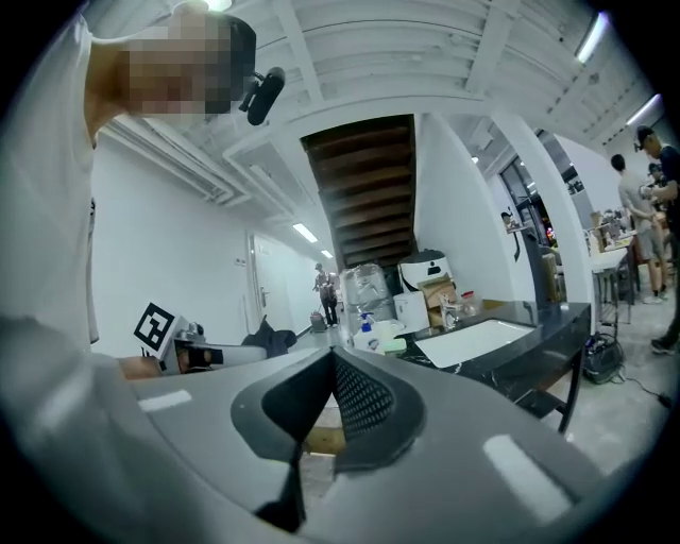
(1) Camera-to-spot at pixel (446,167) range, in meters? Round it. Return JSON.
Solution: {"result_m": 1.2}
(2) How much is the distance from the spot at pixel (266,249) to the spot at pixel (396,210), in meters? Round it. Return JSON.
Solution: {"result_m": 2.2}
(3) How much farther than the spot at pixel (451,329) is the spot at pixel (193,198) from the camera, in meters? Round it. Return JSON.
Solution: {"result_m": 0.7}
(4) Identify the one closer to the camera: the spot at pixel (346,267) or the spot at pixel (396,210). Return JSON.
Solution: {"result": "spot at pixel (396,210)"}
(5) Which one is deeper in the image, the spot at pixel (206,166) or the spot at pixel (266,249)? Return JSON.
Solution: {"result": "spot at pixel (266,249)"}
